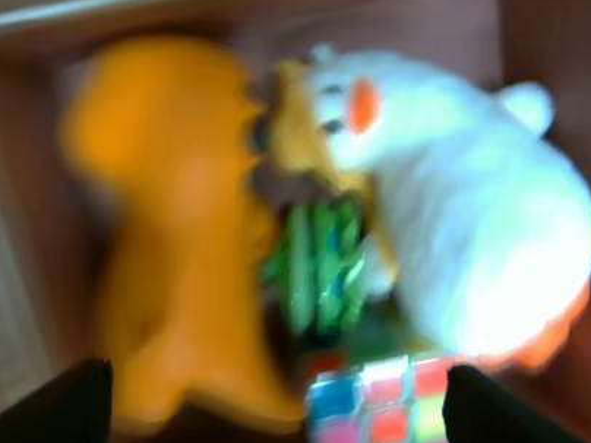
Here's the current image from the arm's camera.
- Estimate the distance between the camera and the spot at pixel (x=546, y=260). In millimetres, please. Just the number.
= 154
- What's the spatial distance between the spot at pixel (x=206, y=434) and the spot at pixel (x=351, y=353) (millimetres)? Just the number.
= 94
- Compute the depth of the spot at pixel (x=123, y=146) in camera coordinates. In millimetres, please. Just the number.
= 142
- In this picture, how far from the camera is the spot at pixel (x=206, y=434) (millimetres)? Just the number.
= 225
